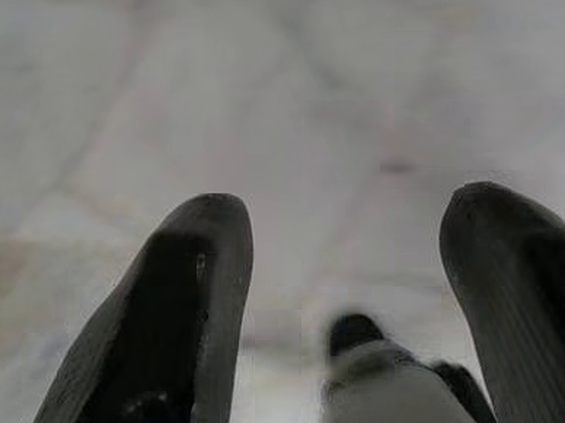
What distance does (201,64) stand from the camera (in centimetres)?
76.0

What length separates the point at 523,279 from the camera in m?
0.071

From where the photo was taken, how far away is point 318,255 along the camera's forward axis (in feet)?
2.223

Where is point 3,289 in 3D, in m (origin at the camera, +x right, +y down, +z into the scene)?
(-0.343, 0.096, 0.750)

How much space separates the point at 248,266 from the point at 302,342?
1.912ft

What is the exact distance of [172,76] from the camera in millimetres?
764

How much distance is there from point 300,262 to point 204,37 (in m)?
0.321

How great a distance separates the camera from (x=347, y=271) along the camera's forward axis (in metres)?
0.670

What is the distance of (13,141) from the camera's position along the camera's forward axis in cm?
78.5

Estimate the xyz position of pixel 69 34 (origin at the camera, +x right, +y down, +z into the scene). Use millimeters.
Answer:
(-284, -236, 784)

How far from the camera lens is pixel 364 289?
66.4 cm

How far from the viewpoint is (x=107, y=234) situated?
743mm

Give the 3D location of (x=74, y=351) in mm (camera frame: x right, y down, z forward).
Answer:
(-23, 16, 69)

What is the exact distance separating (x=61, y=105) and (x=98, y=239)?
188 millimetres

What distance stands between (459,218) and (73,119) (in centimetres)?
75.4

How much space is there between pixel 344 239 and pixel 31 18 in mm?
514

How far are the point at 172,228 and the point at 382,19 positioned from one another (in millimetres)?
717

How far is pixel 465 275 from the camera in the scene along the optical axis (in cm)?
9.2
